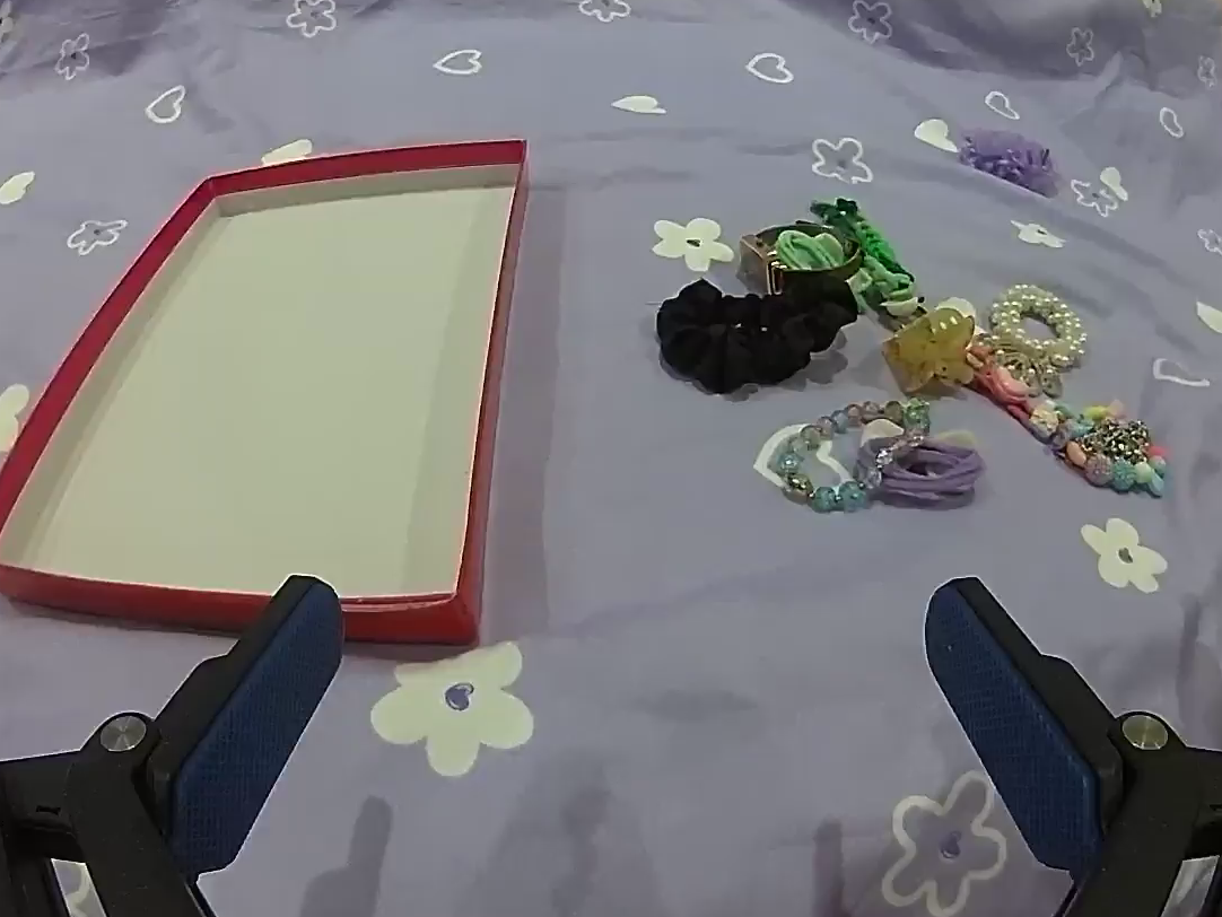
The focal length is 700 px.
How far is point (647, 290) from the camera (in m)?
0.328
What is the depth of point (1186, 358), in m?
0.323
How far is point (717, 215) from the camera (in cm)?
37.8
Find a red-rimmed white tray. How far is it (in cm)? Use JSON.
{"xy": [281, 393], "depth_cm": 27.0}
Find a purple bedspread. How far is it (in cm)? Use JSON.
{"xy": [682, 843], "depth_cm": 14.2}
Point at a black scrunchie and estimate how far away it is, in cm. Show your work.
Location: (726, 342)
Opposite edges: (660, 340), (844, 326)
Size in the image = √((844 - 660)² + (340 - 326)²) = 185 px
Real size ≈ 7.9 cm
Depth = focal length · real size / size in the image = 700 · 7.9 / 185 = 29.9 cm
